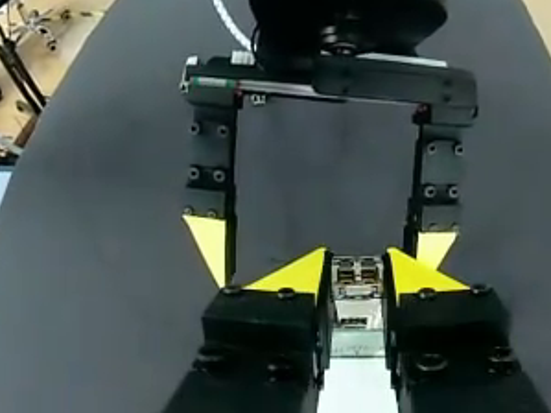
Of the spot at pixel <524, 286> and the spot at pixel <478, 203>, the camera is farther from the spot at pixel <478, 203>.
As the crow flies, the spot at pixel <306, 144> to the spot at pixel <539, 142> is 24.6 cm.
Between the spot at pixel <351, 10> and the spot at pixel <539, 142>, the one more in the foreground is the spot at pixel <351, 10>.
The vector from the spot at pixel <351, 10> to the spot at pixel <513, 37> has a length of 45.1 cm.
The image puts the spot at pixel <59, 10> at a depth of 202.2 cm.
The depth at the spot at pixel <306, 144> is 38.2 cm.
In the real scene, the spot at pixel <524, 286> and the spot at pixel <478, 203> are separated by 9.0 cm, point to point.
